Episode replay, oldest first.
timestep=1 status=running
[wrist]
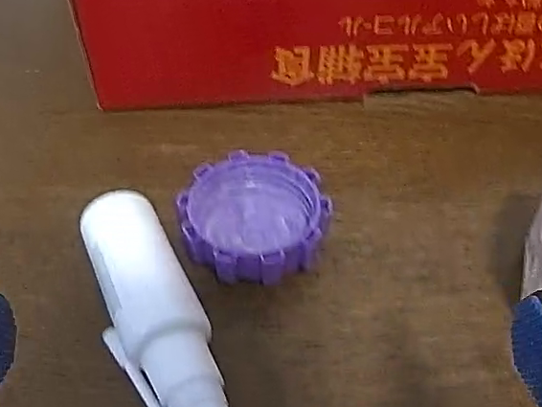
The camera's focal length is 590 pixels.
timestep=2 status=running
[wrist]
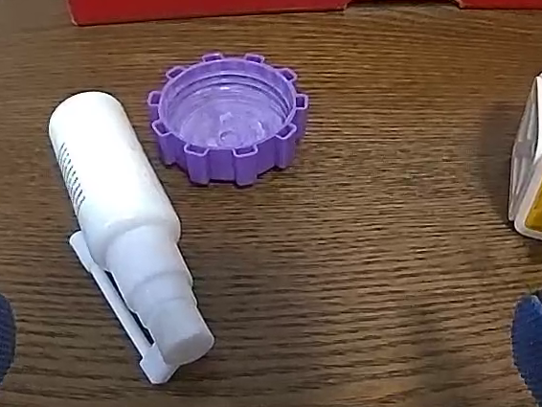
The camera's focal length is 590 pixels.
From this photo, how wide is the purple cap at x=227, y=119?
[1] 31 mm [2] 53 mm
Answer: 2
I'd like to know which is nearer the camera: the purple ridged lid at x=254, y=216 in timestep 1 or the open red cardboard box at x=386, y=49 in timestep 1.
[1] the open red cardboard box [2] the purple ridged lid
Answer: 2
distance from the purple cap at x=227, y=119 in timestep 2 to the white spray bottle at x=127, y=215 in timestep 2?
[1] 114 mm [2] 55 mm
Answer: 2
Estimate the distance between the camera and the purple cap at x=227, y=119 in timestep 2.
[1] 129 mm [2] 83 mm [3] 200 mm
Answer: 3
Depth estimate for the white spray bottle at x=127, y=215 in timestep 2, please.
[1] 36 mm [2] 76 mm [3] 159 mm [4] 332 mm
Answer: 3
